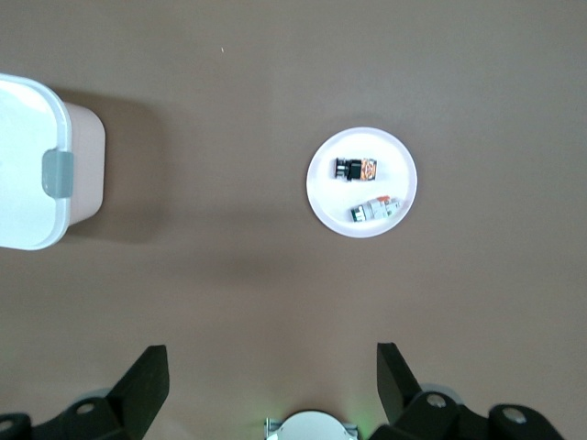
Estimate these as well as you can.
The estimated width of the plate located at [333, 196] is 18.6cm.
